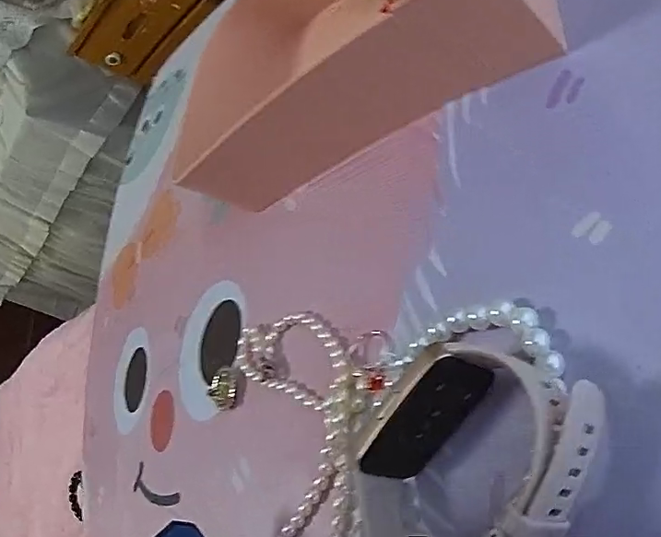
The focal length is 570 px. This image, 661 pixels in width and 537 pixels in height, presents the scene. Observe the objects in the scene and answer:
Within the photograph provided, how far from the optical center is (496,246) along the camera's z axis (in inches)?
6.52

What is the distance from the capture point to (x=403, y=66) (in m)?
0.189

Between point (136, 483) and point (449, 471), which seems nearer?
point (449, 471)

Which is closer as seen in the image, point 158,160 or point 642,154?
point 642,154

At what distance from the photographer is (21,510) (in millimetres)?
1092

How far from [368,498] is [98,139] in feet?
4.485

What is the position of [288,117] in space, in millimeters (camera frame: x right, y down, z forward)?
(-19, -59, 215)

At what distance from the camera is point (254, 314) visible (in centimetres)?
25.6

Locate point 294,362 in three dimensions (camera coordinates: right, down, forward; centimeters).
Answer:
(-1.4, 3.7, 22.3)

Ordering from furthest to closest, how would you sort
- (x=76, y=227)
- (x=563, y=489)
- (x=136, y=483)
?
(x=76, y=227), (x=136, y=483), (x=563, y=489)

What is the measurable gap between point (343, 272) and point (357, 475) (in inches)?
3.41

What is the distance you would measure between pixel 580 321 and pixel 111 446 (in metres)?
0.340

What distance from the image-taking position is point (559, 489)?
106 millimetres

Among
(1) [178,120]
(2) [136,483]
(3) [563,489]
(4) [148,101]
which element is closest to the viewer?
(3) [563,489]

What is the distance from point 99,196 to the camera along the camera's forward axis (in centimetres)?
154.8

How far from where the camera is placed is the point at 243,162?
24.3 cm

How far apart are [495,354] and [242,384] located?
14.7 centimetres

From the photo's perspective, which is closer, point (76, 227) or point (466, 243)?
point (466, 243)

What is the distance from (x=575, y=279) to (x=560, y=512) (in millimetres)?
64

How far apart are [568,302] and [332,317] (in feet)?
0.314

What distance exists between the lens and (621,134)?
0.476 ft

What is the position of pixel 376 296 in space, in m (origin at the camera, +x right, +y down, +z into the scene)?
(0.016, 0.010, 0.198)

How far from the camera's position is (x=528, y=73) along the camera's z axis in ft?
0.592
